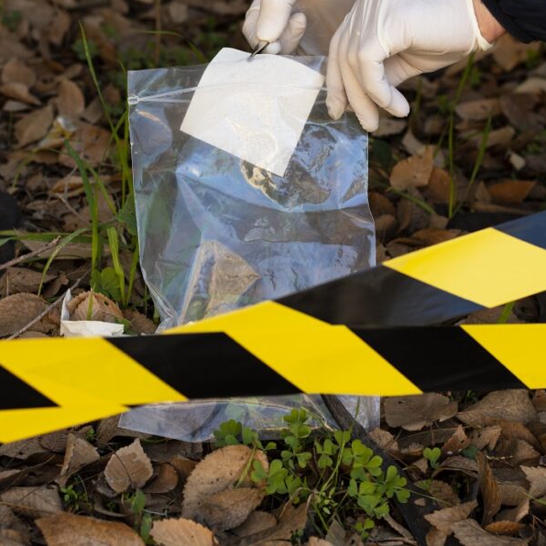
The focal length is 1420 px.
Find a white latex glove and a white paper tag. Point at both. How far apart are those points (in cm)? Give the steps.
White latex glove: at (398, 42), depth ≈ 111.2 cm
White paper tag: at (253, 107), depth ≈ 111.6 cm
Gap in the image plane ≈ 12.4 cm
Depth gap = 111.6 − 111.2 = 0.4 cm
Total distance = √(gap in the image plane² + depth gap²) = √(12.4² + 0.4²) = 12.4 cm
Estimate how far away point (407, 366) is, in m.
0.94
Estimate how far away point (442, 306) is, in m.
0.93
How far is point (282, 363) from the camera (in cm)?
91.6
